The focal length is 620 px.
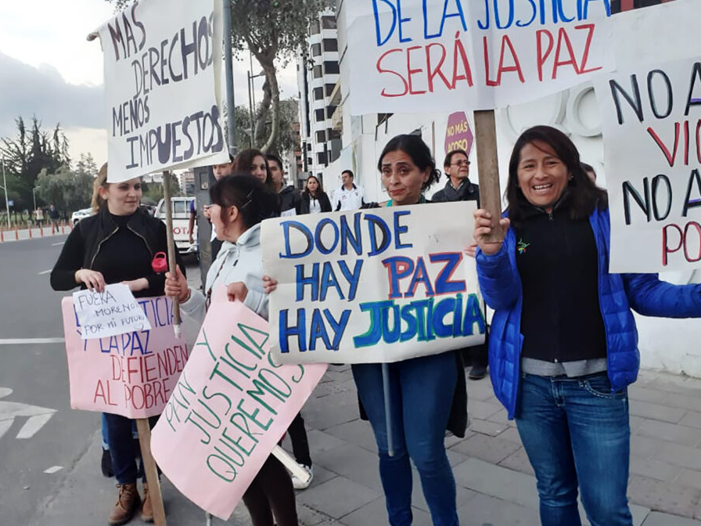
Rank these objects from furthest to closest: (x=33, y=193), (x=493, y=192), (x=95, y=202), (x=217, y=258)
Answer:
(x=33, y=193) > (x=95, y=202) > (x=217, y=258) > (x=493, y=192)

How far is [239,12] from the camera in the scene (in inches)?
544

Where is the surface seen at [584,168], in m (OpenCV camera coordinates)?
(0.83, -0.33, 2.18)

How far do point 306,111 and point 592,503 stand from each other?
227 feet

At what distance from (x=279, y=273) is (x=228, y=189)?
587 millimetres

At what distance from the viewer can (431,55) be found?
2.22 m

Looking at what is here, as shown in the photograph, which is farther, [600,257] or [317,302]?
[317,302]

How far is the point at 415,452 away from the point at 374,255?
32.4 inches

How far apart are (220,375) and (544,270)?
1.45m

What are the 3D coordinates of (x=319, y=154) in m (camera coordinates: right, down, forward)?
(-2.90, -10.19, 58.50)

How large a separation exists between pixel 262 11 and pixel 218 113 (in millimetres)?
12469

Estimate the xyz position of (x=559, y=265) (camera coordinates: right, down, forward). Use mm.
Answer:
(725, 10, 2134)

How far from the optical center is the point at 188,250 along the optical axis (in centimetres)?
1670

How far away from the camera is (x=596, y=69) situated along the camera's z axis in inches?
82.2

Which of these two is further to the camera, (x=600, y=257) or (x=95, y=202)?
(x=95, y=202)

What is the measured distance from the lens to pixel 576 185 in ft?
7.04

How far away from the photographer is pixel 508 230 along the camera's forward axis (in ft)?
7.37

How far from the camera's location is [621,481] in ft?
6.75

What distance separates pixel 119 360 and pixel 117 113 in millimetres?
1325

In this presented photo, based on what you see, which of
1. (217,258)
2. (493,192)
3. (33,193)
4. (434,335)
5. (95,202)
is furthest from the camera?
(33,193)

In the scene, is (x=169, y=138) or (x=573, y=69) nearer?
(x=573, y=69)

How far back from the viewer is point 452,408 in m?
2.72

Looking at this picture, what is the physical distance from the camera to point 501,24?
7.19 ft
